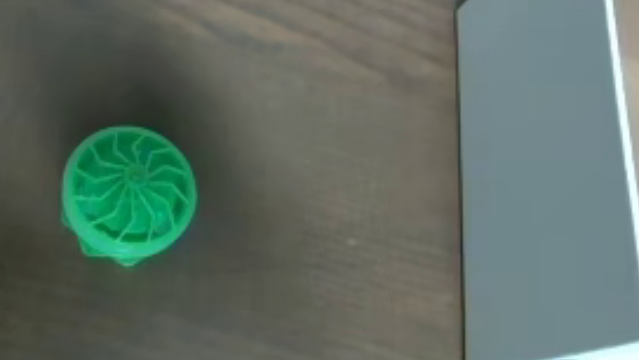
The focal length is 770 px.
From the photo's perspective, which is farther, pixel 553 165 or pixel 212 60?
pixel 212 60

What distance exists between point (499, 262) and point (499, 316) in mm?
22

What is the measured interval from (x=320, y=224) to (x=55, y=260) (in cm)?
11.5

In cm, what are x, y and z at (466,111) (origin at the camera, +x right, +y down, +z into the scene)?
(6.7, -3.3, 38.3)

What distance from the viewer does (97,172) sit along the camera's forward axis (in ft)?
0.920

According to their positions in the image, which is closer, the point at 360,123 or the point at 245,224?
the point at 245,224

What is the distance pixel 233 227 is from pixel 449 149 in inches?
4.65

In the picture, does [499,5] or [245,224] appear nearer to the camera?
[245,224]

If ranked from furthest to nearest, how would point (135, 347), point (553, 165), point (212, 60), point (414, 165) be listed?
1. point (414, 165)
2. point (212, 60)
3. point (553, 165)
4. point (135, 347)

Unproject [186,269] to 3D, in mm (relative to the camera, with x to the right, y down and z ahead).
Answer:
(-54, 36, 308)

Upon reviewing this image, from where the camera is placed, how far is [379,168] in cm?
36.1

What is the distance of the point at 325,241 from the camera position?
33.8cm

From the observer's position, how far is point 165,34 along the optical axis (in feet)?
1.117

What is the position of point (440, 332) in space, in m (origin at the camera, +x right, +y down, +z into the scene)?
(0.049, 0.064, 0.345)

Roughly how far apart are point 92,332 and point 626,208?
0.628 ft

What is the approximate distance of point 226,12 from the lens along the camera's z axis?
35.7 centimetres

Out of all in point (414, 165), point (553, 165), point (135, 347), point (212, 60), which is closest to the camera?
point (135, 347)

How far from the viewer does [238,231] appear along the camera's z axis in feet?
1.058

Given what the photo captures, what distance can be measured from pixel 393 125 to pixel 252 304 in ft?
0.372

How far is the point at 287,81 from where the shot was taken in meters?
0.358

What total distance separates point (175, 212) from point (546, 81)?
160mm

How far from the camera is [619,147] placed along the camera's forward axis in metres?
0.286

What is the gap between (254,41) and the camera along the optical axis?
0.358 metres
